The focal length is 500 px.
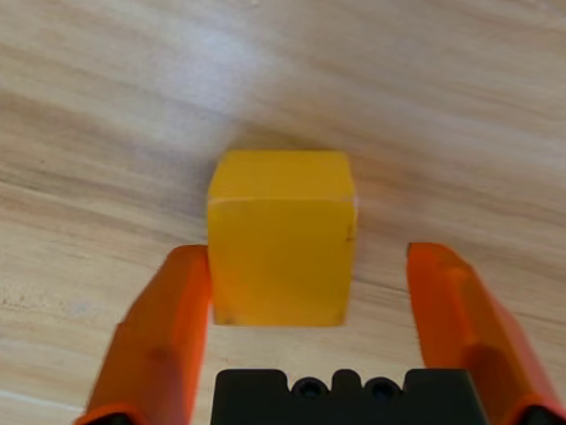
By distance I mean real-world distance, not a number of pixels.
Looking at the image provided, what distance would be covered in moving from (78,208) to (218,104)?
0.199ft

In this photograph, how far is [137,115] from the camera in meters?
0.156

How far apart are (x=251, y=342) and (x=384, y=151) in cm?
8.9

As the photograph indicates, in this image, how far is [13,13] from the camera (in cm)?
14.4

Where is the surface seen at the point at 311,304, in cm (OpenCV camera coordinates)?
(0.8, 2.5, 13.7)

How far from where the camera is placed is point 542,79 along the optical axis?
0.492 ft

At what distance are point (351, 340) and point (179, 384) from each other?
0.334ft

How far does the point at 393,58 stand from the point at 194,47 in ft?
0.191

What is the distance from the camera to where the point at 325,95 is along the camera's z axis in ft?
0.501

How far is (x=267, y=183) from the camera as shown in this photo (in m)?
0.130

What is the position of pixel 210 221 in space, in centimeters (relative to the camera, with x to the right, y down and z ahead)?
(-1.8, 0.2, 12.6)

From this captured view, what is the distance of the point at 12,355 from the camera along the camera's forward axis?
0.645 feet

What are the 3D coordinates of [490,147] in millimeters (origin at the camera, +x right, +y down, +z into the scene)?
(66, -21, 159)

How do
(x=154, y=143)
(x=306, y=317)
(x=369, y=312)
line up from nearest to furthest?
(x=306, y=317)
(x=154, y=143)
(x=369, y=312)

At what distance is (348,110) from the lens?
0.155 meters

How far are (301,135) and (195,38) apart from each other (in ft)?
0.139

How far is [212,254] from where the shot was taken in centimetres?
13.1

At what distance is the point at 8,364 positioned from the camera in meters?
0.199

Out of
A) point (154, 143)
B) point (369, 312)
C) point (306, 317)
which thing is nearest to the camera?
point (306, 317)

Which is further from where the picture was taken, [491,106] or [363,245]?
[363,245]

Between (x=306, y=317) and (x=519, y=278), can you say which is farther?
(x=519, y=278)

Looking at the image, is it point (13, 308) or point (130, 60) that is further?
point (13, 308)

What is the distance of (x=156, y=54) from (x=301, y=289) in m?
0.080
